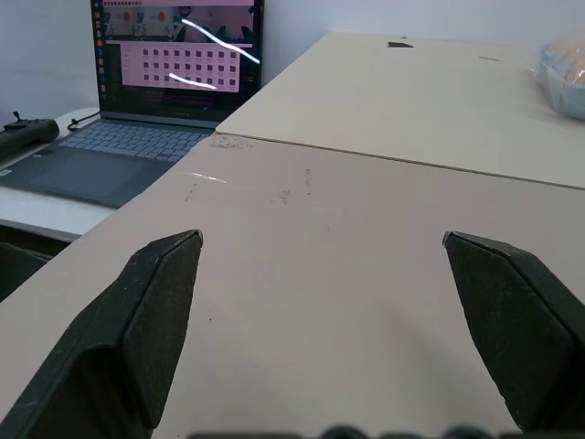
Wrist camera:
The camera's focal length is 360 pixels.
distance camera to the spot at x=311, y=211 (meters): 0.21
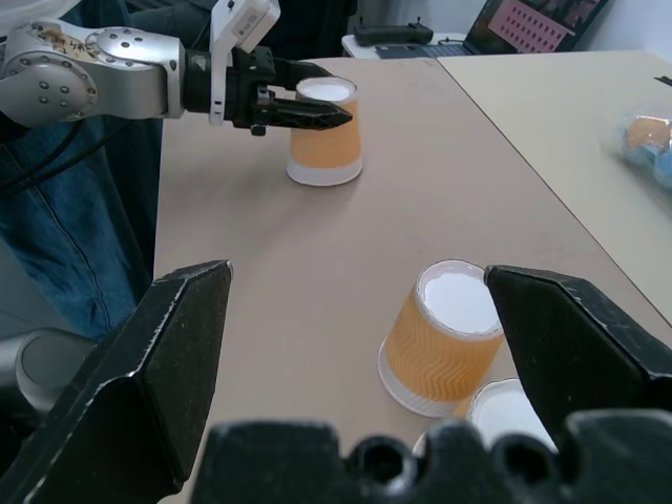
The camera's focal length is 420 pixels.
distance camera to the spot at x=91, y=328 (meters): 0.80
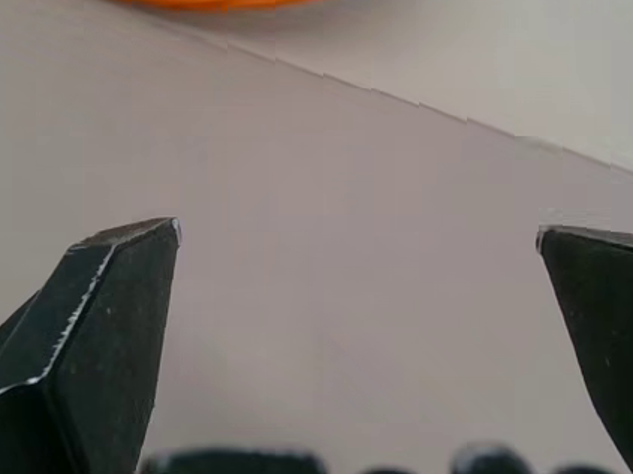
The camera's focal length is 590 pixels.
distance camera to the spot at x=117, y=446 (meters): 0.07
